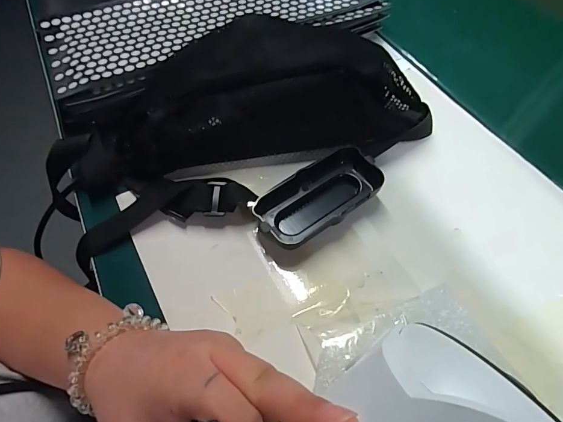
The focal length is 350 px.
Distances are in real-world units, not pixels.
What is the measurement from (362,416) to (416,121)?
0.911 feet

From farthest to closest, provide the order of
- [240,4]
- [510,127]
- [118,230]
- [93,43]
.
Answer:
[510,127] → [240,4] → [93,43] → [118,230]

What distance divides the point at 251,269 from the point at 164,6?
32.7 centimetres

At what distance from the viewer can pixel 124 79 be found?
35.1 cm

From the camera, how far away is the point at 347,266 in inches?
11.13

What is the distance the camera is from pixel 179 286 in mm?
275

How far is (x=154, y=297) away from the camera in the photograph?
271 mm

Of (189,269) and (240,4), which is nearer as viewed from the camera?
(189,269)

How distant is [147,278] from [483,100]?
85.4cm

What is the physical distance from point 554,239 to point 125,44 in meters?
0.449

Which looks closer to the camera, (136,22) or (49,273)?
(49,273)

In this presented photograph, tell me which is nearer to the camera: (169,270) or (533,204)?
(169,270)

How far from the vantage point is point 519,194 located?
1.047 ft

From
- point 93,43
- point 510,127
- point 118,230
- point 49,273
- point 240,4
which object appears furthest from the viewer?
point 510,127

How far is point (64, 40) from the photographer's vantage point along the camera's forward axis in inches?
14.75

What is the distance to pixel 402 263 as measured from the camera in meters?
0.284

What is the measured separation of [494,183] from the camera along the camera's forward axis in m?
0.326

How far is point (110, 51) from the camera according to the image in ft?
1.207

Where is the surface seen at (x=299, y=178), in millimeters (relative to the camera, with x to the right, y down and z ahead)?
(15, -28, 302)

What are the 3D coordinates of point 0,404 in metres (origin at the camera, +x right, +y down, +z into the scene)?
(-0.169, 0.117, 0.205)

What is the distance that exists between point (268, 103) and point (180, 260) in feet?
0.511

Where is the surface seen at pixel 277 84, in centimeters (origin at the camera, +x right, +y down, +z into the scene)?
(-0.3, -10.7, 29.6)
